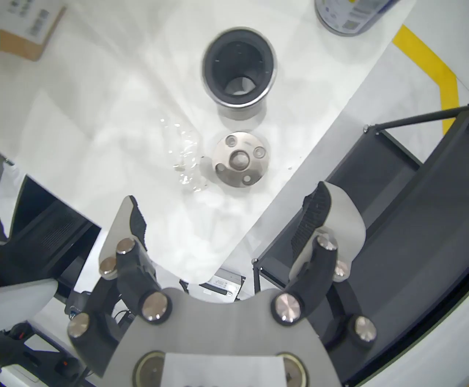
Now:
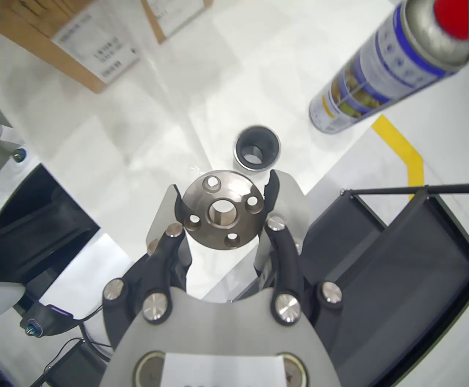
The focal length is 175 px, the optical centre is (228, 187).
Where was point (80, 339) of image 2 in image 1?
[127, 311]
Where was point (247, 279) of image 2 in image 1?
[269, 236]
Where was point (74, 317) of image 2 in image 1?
hidden
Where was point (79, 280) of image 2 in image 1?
hidden
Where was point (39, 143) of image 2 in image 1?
[0, 139]
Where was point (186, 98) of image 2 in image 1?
[136, 31]
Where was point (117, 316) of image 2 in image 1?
on the gripper
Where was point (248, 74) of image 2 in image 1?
out of view
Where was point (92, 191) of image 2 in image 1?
[66, 179]
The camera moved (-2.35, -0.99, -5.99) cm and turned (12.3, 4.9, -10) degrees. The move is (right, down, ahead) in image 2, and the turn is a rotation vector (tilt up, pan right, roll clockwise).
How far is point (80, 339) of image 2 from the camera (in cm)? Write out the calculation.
Match in image 1: (127, 311)
Lens distortion: too large to triangulate
Depth ~ 84.9 cm
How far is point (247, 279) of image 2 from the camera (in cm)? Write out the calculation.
Match in image 1: (269, 236)
Lens distortion: small
Without the rotation = (269, 236) rotated by (-12.3, -4.9, 10) degrees = (243, 284)
Parallax in y = 284 - 279 = 5 px, too small to triangulate
Depth ~ 84.8 cm
